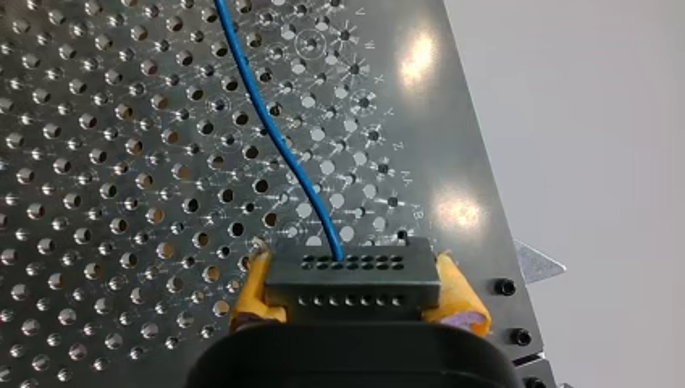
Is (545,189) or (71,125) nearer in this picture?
(71,125)

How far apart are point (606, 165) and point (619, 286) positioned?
7.6cm

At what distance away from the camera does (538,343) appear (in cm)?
28.3

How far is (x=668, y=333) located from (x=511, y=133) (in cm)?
16.3

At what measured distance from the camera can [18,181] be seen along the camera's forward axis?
0.872 ft

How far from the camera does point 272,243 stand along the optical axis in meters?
0.28

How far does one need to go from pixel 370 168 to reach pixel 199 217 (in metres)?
0.10

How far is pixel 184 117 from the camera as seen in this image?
276mm

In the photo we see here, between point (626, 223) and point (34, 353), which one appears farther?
point (626, 223)

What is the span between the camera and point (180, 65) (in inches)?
10.75

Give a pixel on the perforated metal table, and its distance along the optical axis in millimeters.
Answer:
(99, 162), 270 millimeters

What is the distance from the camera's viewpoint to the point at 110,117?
10.63 inches

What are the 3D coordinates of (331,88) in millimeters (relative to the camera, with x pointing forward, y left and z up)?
(279, 7, 68)

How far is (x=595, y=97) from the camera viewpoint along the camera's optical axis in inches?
11.97

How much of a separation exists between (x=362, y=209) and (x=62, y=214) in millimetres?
165

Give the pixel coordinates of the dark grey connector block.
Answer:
[353,269]

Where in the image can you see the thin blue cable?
[277,136]

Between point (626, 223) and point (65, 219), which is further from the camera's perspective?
point (626, 223)

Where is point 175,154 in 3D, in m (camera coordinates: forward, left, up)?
(0.272, 0.095, 0.030)

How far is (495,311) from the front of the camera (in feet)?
0.93
